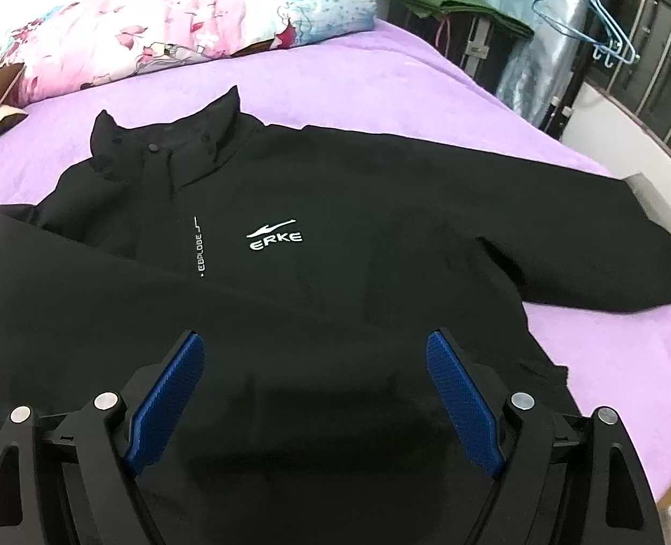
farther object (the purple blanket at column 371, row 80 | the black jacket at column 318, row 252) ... The purple blanket.
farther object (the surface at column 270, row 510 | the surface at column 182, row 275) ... The surface at column 182, row 275.
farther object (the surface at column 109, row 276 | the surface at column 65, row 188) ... The surface at column 65, row 188.
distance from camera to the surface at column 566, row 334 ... 25 centimetres.
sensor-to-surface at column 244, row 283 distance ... 24 centimetres.
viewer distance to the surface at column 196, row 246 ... 26 centimetres.
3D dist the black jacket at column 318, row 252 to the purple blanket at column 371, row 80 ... 43 centimetres.
